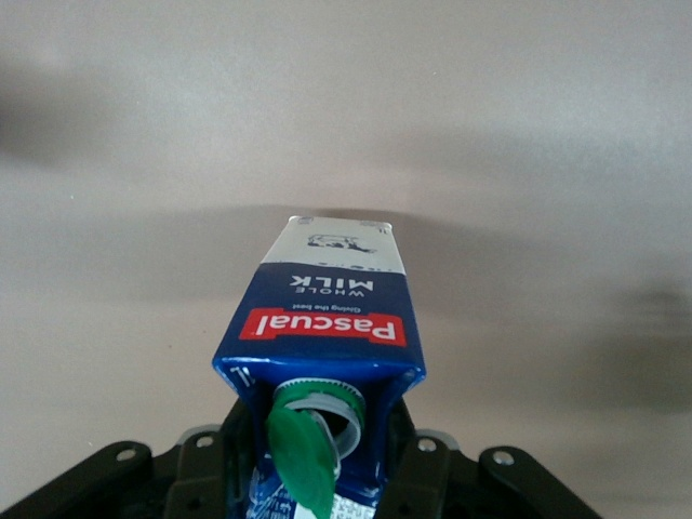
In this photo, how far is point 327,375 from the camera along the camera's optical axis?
0.415 ft

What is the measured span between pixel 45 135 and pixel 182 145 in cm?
11.2

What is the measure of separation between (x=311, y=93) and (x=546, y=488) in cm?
31.2

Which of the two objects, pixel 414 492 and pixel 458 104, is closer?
pixel 414 492

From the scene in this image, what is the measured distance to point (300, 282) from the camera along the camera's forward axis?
0.572 feet

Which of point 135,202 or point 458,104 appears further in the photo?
point 135,202

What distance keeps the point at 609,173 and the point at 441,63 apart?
17.0cm

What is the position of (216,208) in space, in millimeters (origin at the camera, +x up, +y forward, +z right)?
(48, 361, -114)

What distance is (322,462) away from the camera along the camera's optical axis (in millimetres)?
115

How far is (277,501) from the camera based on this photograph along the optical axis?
0.135 meters

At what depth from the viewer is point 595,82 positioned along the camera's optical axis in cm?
33.1

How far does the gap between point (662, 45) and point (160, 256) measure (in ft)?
1.463

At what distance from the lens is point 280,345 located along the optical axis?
5.06 inches

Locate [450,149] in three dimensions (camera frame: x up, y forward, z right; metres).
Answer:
(0.095, 0.346, 0.084)

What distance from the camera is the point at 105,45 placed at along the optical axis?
1.060ft

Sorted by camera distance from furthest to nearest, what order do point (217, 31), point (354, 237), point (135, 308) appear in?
point (135, 308) → point (217, 31) → point (354, 237)

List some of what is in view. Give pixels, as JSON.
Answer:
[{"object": "red band", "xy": [324, 318]}]

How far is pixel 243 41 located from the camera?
32.3 centimetres
